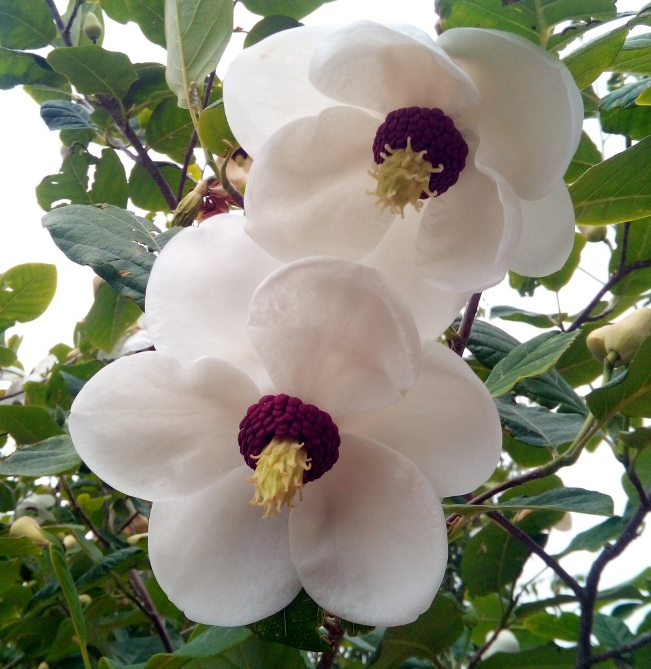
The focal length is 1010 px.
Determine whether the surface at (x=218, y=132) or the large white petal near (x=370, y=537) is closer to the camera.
the large white petal near (x=370, y=537)

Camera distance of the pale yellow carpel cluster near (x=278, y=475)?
22.2 cm

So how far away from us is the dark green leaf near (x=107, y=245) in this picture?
27.3 cm

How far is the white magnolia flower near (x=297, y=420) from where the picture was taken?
23.2 cm

